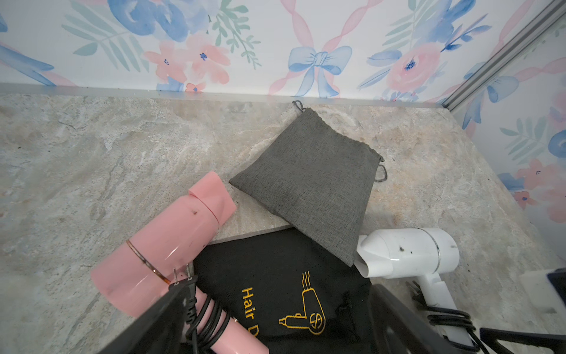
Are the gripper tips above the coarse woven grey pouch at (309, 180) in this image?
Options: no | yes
no

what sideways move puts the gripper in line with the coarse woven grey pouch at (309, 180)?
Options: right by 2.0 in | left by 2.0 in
right by 2.0 in

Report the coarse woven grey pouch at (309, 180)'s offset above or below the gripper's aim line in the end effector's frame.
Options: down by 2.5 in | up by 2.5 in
down by 2.5 in

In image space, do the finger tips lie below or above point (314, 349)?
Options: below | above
above

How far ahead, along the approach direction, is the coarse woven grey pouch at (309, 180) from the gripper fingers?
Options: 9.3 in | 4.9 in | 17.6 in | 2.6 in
9.3 in

